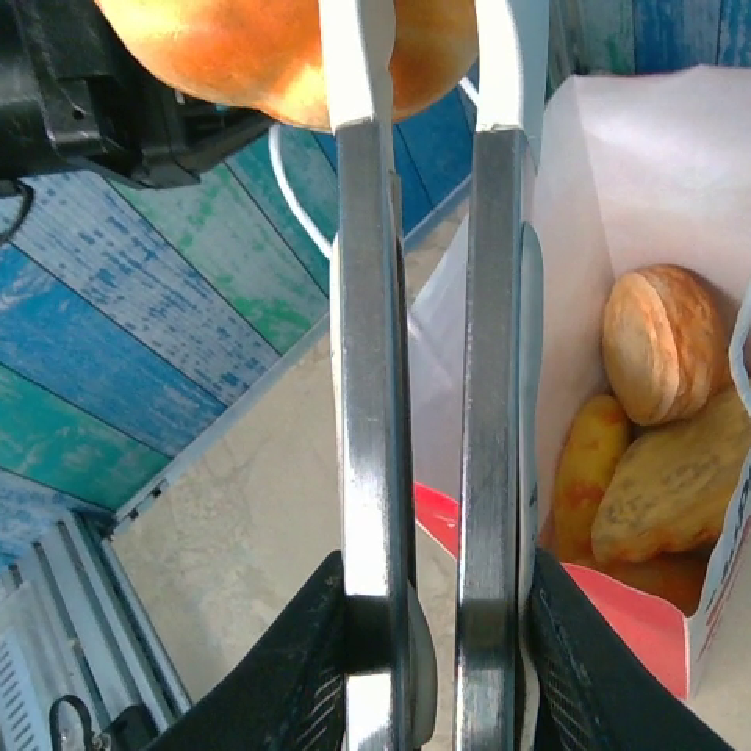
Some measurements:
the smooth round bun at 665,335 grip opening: 76 mm
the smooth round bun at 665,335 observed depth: 329 mm
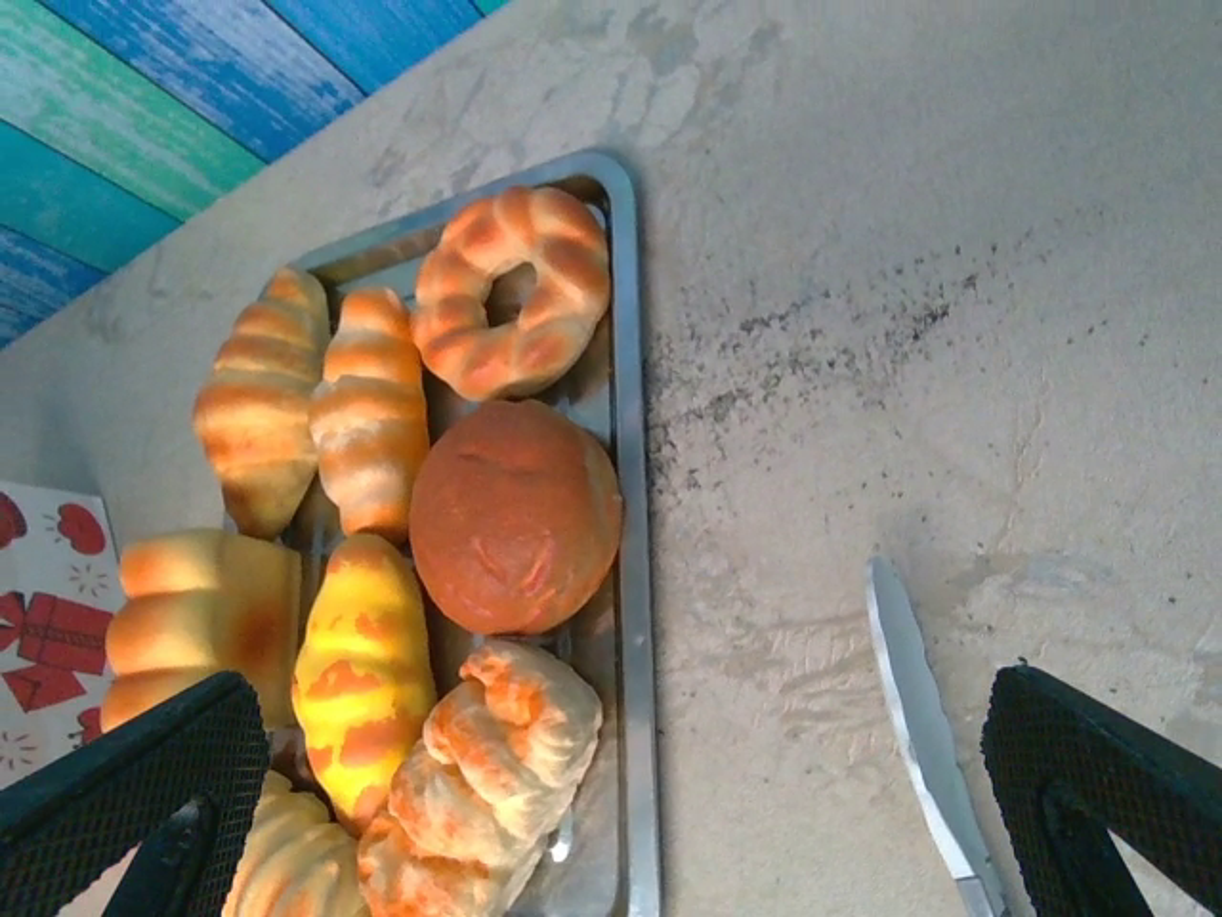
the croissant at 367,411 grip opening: 55 mm
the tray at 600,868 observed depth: 280 mm
